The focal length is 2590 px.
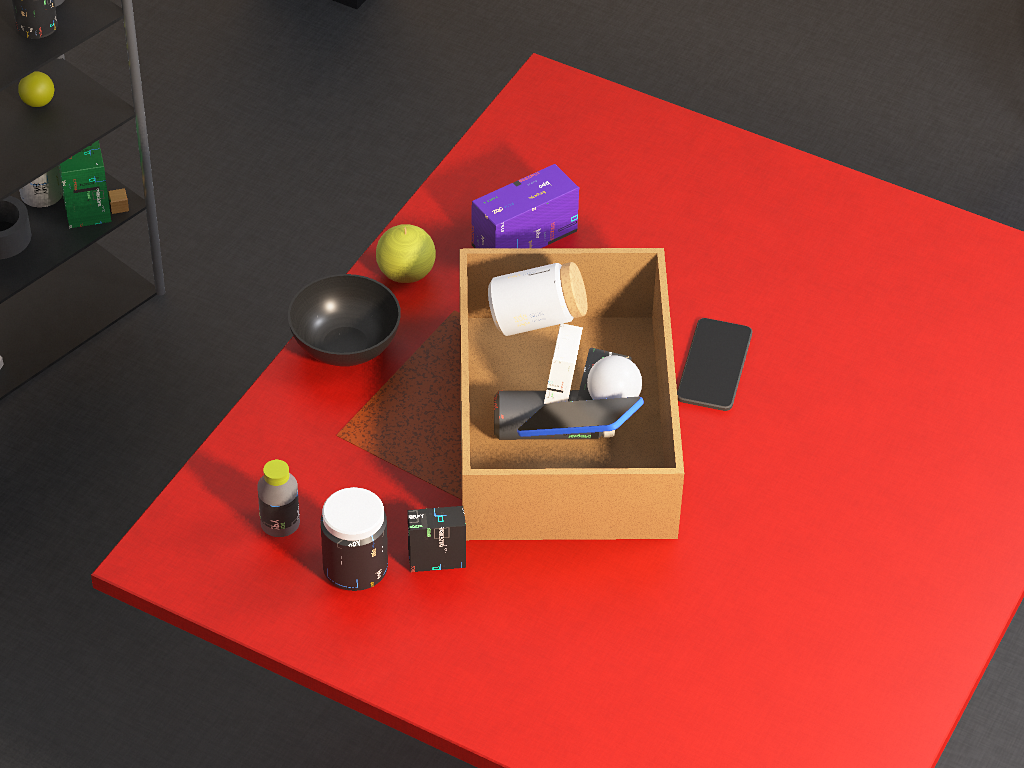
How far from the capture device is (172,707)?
3.850 m

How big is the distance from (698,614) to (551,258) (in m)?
0.523

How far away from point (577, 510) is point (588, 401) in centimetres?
14.1

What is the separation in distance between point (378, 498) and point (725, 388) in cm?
51.9

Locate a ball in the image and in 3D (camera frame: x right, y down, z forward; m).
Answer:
[614,378], at (0.124, -0.007, 3.126)

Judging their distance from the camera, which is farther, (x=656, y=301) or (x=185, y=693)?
(x=185, y=693)

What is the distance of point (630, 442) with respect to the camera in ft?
10.577

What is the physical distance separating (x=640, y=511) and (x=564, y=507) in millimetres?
91

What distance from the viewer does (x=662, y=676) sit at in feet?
9.791

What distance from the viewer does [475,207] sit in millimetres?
3404

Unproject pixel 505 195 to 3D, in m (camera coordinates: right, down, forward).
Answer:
(-0.009, -0.249, 3.413)

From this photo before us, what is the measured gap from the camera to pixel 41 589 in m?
3.997

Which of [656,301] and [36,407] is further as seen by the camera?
[36,407]

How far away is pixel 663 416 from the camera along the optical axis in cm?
321.0

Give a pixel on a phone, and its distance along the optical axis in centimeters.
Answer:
[714,364], 331.2 centimeters

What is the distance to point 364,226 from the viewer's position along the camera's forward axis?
179.59 inches

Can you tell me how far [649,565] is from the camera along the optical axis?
3096mm

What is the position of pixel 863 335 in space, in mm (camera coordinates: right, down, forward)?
(457, -63, 3363)

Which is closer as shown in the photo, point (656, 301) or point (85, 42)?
point (656, 301)
